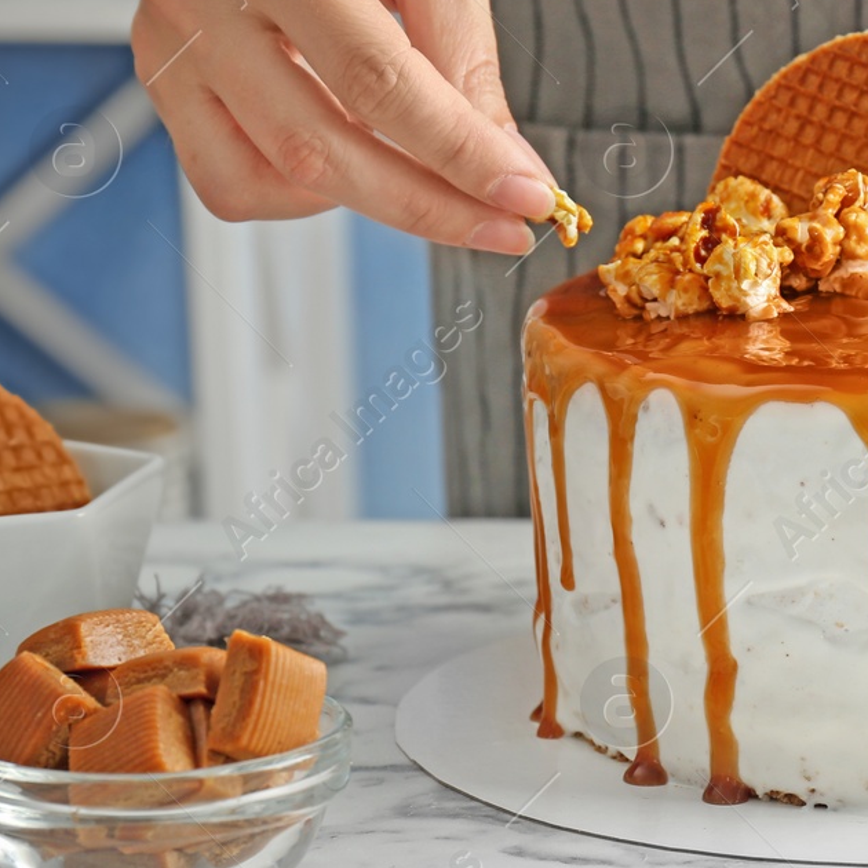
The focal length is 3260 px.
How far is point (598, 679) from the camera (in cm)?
83.4
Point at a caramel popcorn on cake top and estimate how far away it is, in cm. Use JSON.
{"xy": [781, 248], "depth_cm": 85.5}
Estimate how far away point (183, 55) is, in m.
0.849
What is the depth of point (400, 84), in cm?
80.1
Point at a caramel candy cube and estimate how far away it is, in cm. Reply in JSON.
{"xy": [98, 639], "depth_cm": 76.8}
